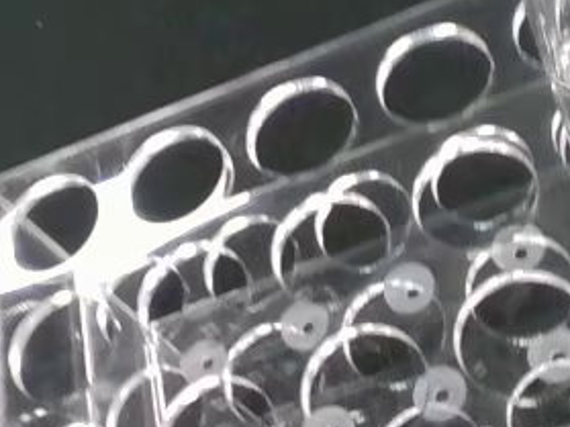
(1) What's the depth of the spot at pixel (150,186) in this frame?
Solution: approx. 30 centimetres
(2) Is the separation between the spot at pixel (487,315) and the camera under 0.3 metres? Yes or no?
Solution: yes
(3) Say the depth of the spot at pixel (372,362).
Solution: approx. 26 centimetres
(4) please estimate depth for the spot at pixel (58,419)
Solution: approx. 22 centimetres
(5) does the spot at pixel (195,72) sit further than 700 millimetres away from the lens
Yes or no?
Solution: no
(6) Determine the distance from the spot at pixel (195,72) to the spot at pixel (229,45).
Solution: approx. 1 centimetre
